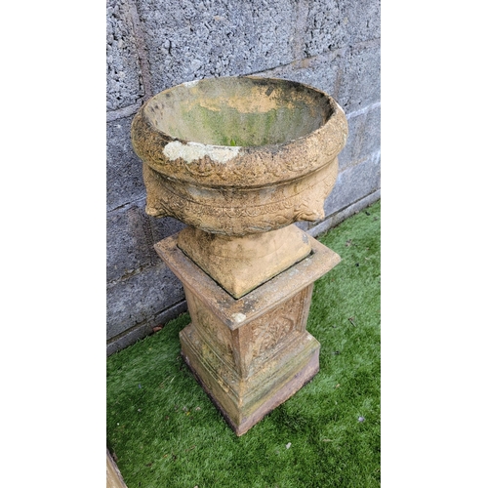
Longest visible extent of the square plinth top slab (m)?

0.39

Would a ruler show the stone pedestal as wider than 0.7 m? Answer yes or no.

No.

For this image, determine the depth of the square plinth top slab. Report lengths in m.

1.26

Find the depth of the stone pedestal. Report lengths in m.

1.34

